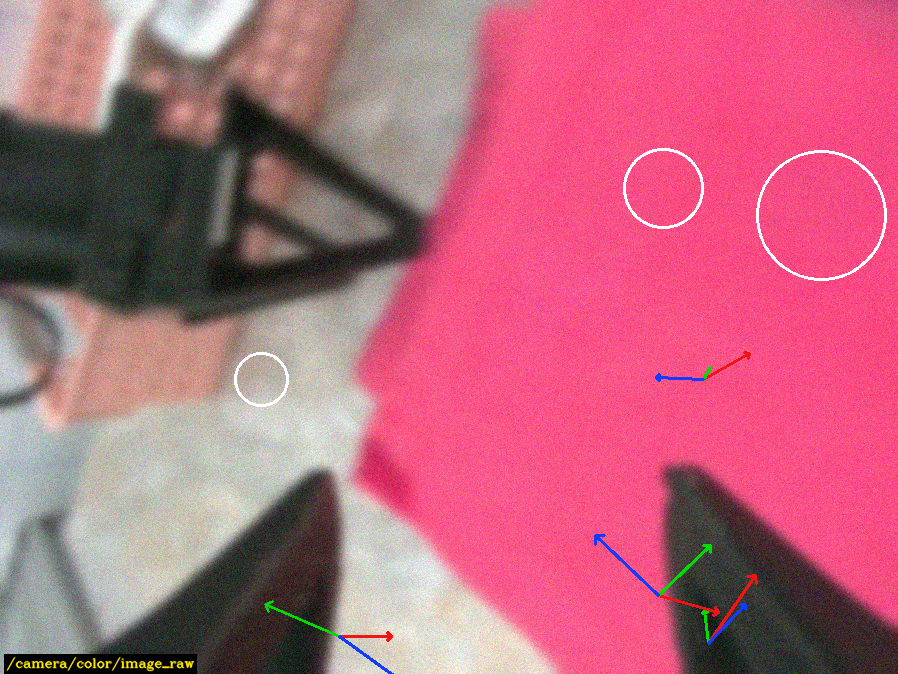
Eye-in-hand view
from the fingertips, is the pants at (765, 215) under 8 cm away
nope

